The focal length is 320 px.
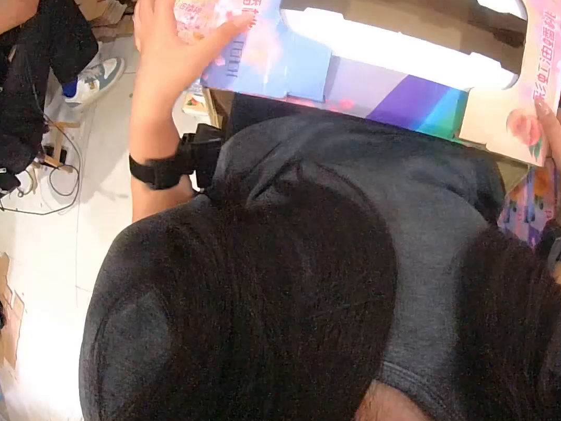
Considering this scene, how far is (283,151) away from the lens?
0.382 meters

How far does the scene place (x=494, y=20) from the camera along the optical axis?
0.957 feet

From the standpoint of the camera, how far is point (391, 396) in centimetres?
14.9

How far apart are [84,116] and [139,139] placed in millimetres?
955

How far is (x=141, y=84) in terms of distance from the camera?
0.261 metres

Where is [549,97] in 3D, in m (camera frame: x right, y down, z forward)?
(0.295, -0.116, 0.243)

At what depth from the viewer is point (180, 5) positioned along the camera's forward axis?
548mm

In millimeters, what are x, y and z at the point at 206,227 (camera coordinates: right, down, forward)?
(-61, 14, 260)

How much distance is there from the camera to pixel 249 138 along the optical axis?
40.4 cm

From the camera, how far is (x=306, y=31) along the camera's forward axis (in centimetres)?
26.7

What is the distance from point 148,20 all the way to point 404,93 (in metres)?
0.264

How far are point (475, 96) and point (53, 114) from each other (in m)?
1.393

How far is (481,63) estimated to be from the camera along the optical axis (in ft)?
0.827

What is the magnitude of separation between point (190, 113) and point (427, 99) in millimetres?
692

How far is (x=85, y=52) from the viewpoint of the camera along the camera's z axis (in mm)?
810

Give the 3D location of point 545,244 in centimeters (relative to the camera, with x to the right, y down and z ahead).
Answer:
(28.6, 4.7, 26.1)
